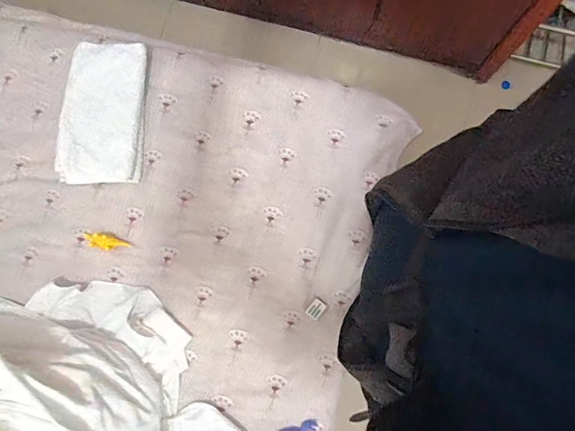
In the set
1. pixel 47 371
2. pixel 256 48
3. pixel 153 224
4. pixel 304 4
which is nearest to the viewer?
pixel 47 371

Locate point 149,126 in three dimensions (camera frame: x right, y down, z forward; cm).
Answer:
(-34.4, -22.2, 102.1)

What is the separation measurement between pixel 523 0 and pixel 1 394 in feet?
5.084

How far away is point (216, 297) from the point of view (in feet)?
3.174

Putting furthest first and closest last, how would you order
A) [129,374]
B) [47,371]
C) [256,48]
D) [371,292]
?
[256,48] > [129,374] > [47,371] > [371,292]

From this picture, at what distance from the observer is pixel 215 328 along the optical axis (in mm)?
950

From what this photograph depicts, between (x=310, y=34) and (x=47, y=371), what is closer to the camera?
(x=47, y=371)

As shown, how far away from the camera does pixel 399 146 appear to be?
102.3 centimetres

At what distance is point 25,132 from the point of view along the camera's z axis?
1.045m

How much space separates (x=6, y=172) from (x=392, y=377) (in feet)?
3.551

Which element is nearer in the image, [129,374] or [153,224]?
[129,374]

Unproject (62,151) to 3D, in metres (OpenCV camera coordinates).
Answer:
(-0.545, -0.154, 0.995)

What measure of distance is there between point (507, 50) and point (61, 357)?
1.494m

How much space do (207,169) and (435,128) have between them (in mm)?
1053

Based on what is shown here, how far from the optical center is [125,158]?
3.256 ft

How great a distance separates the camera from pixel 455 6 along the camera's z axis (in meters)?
1.249

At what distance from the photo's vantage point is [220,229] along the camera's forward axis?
994 mm

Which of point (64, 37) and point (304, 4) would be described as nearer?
point (64, 37)

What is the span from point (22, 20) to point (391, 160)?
1.049 metres

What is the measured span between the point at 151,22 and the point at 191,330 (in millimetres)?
1259

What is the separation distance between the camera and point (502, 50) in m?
1.323

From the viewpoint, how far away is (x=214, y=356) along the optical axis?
0.941 meters

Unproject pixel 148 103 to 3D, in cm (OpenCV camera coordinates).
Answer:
(-34.8, -28.0, 102.6)
